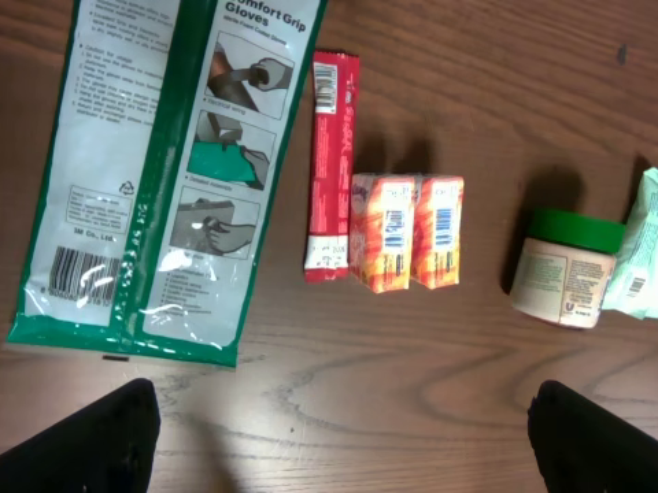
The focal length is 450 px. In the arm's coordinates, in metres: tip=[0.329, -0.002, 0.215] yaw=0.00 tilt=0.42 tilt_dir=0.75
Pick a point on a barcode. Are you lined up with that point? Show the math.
Barcode: pixel (70, 274)
Where the gripper would land: (239, 245)
Offset right in the image ≈ -0.100 m
Offset up in the image ≈ -0.013 m
Image right, in the arm's axes = (cos(yaw), sin(yaw)) = (cos(0.00), sin(0.00)) = (1.000, 0.000)
Image up, in the arm's axes = (-sin(yaw), cos(yaw)) = (0.000, 1.000)
Move = offset right × image right + offset up × image up = -0.100 × (1.000, 0.000) + (-0.013) × (0.000, 1.000) = (-0.100, -0.013) m
Goal = tip + move = (0.329, -0.002) + (-0.100, -0.013) = (0.229, -0.015) m
Distance to move = √((-0.100)² + (-0.013)²) = 0.101 m
Lined up (within 0.02 m)? 0.101 ≥ 0.02, so no
